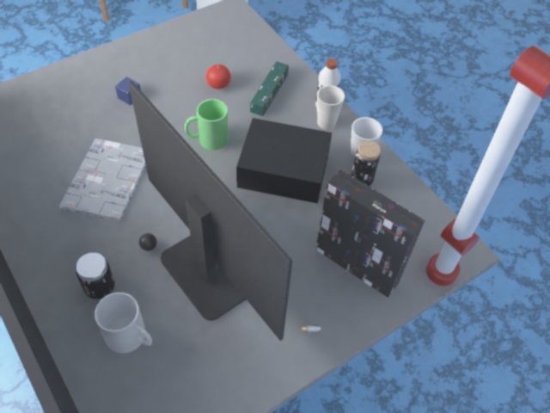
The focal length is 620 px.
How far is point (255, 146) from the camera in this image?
1582 millimetres

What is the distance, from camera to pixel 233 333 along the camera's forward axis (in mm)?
1377

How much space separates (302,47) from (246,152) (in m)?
1.448

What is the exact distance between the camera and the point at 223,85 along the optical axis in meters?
1.786

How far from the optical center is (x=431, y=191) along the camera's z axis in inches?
64.13

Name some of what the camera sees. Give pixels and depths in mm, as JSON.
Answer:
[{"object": "cup", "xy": [363, 131], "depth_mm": 1649}, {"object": "box", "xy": [269, 89], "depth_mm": 1771}, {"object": "mug", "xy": [119, 317], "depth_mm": 1384}]

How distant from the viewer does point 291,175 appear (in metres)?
1.531

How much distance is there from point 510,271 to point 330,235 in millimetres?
1081

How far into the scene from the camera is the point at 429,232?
155.3 centimetres

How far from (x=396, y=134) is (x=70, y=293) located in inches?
62.78

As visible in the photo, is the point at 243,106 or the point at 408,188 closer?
the point at 408,188

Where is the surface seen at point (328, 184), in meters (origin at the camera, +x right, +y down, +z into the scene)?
(0.112, -0.046, 1.294)

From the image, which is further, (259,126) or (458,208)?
(458,208)

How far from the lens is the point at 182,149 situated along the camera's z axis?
1182 mm

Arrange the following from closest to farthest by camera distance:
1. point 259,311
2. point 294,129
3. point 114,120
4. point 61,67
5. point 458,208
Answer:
1. point 259,311
2. point 294,129
3. point 114,120
4. point 61,67
5. point 458,208

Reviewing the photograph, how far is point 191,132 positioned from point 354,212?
0.614 metres

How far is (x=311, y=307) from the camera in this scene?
4.662 feet

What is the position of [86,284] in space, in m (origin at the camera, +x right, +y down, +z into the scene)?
(-0.411, 0.169, 1.352)
